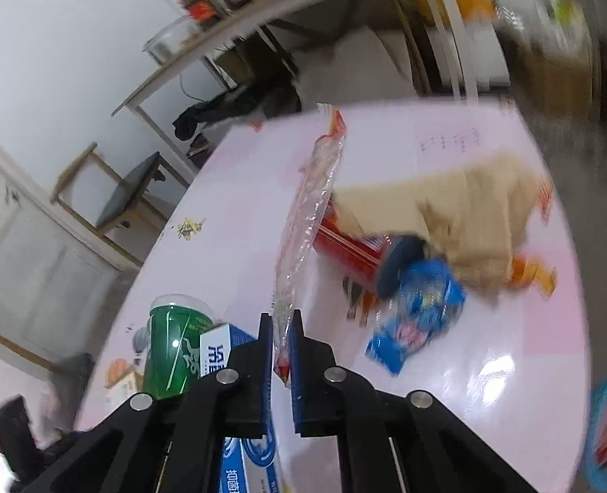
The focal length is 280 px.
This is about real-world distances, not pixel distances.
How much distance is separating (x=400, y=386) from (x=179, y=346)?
0.575ft

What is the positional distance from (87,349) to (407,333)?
5.908 feet

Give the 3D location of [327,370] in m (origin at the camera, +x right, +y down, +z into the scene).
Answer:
(0.008, 0.037, 0.078)

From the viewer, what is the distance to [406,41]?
2.847ft

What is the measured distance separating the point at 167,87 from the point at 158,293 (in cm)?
127.5

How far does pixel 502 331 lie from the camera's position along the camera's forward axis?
0.524ft

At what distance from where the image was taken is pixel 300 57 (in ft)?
3.430

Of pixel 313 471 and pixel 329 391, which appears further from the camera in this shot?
pixel 313 471

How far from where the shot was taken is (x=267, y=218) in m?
0.355

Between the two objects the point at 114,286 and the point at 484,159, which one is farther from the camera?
the point at 114,286

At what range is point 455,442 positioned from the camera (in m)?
0.049

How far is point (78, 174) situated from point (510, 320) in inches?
63.80

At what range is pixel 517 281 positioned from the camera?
169 mm

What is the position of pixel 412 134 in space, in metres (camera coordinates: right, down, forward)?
(0.146, -0.146, 0.328)

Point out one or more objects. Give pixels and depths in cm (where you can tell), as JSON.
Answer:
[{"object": "pink table", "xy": [439, 134], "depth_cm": 30.6}, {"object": "clear plastic bag", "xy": [308, 212]}, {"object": "red box", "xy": [349, 249], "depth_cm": 17.4}, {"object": "blue wrapper", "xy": [417, 317], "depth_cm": 17.1}]

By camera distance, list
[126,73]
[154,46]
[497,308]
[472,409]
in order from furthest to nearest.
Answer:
[126,73] → [154,46] → [497,308] → [472,409]

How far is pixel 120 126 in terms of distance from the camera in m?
1.208

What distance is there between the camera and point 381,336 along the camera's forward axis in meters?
0.186
